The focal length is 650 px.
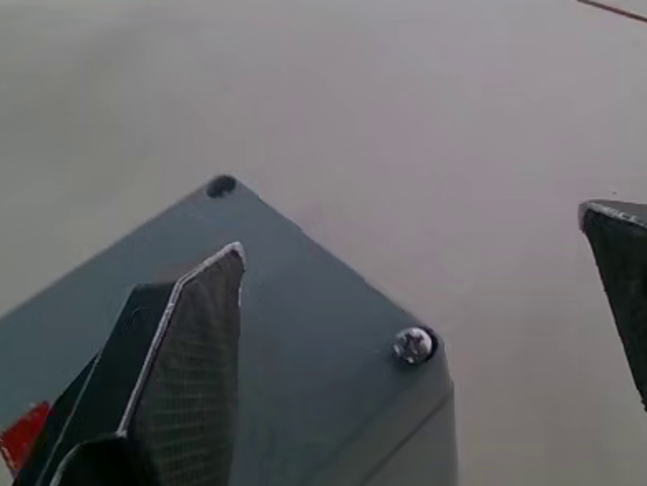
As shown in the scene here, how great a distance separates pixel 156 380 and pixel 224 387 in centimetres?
2.2

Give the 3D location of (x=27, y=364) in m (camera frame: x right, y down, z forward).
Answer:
(-0.058, 0.023, 0.131)

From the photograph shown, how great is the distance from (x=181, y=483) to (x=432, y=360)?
0.058 m

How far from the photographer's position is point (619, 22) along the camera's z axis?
276 millimetres

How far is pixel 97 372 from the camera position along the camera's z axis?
7.0cm

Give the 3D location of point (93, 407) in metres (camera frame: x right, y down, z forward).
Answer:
(-0.023, 0.016, 0.066)

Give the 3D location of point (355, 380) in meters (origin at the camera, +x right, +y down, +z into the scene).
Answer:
(0.006, 0.025, 0.117)

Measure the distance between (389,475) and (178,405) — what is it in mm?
64

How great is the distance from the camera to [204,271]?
0.289 ft

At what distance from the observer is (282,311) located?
13.0cm

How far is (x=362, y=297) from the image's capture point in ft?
0.424

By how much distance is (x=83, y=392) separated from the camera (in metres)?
0.069

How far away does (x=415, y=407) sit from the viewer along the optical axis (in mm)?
119

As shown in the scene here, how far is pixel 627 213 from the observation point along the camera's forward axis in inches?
3.35

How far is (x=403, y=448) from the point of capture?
4.88 inches
